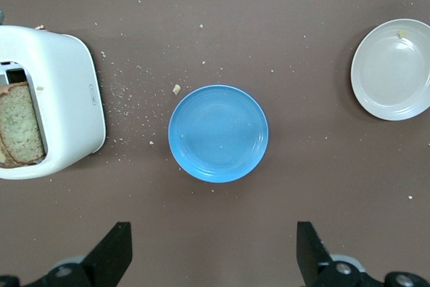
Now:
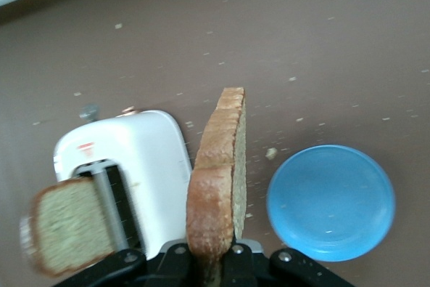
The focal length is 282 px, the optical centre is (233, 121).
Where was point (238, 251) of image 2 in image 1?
on the gripper
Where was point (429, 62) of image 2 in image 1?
[308, 30]
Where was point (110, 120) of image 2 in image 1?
[17, 27]
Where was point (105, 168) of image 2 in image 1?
[10, 71]
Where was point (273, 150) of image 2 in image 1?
[179, 86]
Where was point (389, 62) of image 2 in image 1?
[279, 25]
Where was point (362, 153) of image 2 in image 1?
[249, 95]
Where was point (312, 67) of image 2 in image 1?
[219, 18]
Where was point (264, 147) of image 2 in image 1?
[172, 83]
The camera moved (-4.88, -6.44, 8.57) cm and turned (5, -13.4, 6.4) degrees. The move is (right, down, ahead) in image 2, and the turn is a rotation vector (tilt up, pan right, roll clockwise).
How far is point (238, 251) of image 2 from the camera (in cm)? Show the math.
In image 1: it moves with the camera, so can't triangulate
Estimated depth ≈ 11.6 cm
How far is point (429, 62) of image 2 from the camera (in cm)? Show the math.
In image 1: (308, 30)
Lens distortion: small
With the camera's turn undone = (308, 30) rotated by (-5, 13.4, -6.4) degrees = (371, 38)
Parallax in x = 371 − 429 = -58 px
Pixels from centre = 371 − 233 = 138 px
Depth = (focal length × move right − pixels from centre × move ahead) ÷ parallax = (282 × (-4.88) − 138 × 8.57) ÷ (-58) = (-1376.16 − 1182.66) ÷ (-58) = -2558.82 ÷ (-58) = 44.1 cm
